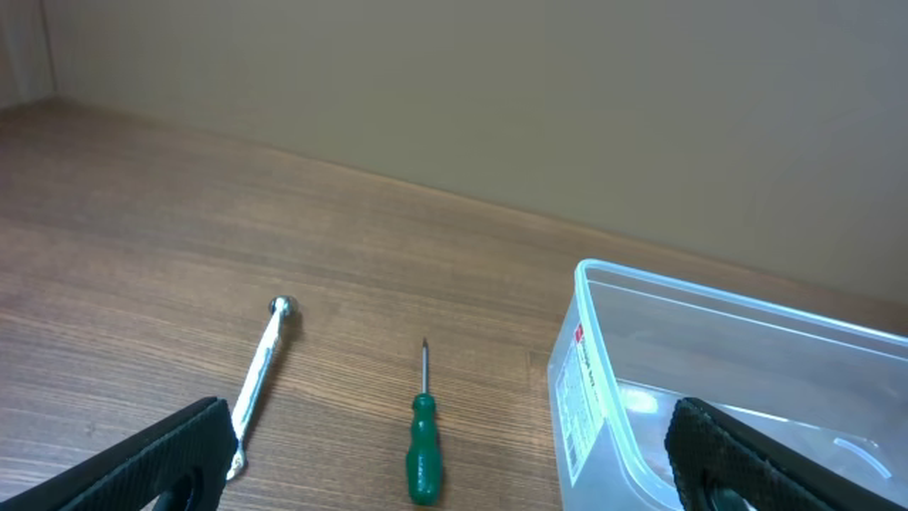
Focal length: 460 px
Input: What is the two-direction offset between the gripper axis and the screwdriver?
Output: left by 1.8 centimeters / down by 14.5 centimeters
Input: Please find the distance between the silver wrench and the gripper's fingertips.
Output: 27.1 centimeters
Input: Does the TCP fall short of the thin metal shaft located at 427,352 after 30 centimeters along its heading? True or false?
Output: false
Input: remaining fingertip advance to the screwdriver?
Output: 11.5 centimeters
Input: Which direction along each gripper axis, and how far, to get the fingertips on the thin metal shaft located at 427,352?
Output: left by 2.2 centimeters / down by 14.9 centimeters / forward by 21.4 centimeters
